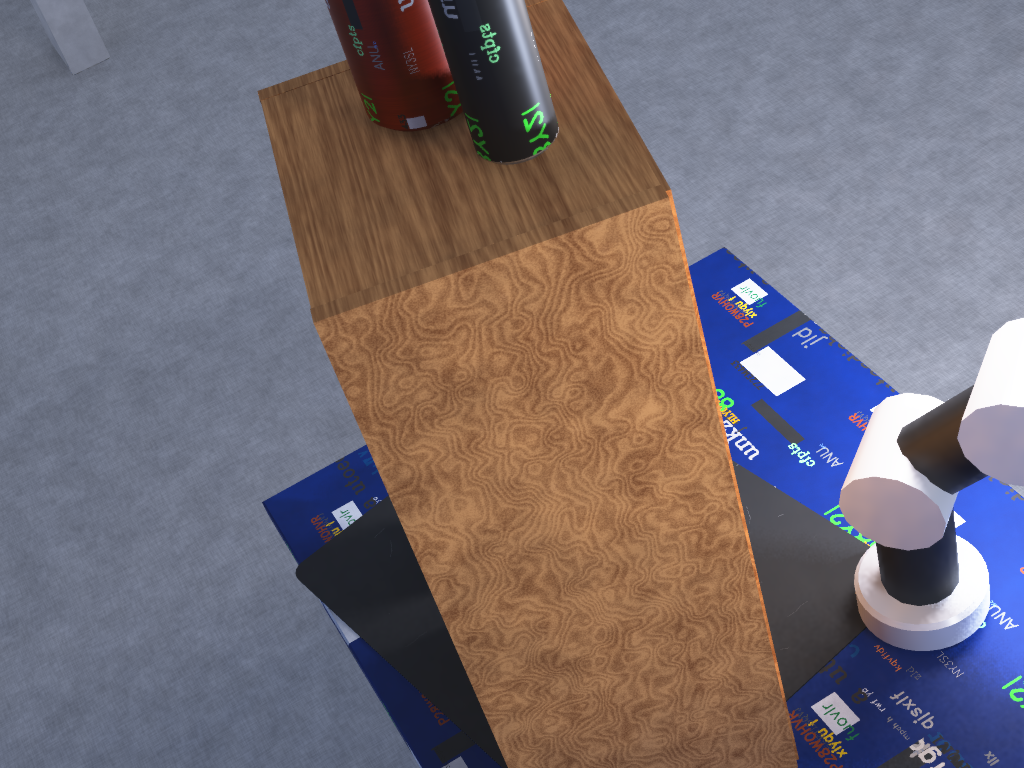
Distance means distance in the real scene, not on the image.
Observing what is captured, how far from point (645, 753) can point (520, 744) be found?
0.107 meters

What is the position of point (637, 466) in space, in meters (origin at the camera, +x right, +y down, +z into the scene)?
(0.081, 0.053, 1.063)

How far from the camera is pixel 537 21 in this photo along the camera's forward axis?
1.109 metres

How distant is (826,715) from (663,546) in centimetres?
32.4

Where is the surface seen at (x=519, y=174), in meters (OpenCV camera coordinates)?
(0.004, -0.126, 0.986)

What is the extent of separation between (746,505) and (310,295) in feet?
2.270

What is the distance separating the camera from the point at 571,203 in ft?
3.125

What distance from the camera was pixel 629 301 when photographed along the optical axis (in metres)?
0.975

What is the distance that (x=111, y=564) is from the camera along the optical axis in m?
2.727

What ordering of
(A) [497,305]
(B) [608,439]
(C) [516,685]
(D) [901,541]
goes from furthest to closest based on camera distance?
(D) [901,541] > (C) [516,685] > (B) [608,439] > (A) [497,305]

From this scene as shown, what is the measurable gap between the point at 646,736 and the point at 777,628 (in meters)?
0.225

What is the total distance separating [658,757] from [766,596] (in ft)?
0.778

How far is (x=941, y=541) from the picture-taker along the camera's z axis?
131.4 centimetres

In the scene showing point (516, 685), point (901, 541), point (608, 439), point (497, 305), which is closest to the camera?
point (497, 305)

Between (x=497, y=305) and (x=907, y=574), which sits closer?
(x=497, y=305)

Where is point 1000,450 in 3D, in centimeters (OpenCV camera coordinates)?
(34.8, 4.7, 117.0)

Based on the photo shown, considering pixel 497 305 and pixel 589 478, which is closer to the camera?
pixel 497 305

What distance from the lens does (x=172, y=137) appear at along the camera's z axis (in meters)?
3.671

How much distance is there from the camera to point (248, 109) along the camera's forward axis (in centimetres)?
367.8

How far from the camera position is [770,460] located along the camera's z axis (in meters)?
1.569

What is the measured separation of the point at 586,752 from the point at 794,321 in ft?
2.029

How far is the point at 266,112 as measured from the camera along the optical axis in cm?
111.0

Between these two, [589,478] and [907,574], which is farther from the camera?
[907,574]
